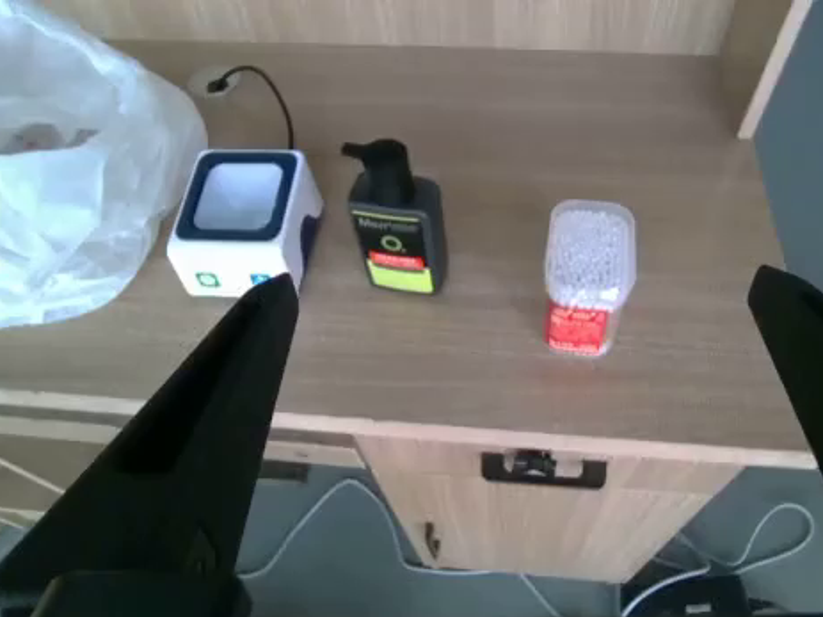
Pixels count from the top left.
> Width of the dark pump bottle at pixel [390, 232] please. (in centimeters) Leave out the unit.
6.4
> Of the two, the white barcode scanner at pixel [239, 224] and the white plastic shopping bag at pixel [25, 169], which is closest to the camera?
white plastic shopping bag
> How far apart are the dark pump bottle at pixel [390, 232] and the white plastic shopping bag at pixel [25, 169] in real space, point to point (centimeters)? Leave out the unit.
23.7
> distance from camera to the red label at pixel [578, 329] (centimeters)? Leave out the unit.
41.4
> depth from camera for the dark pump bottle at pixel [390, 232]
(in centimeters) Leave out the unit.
41.9
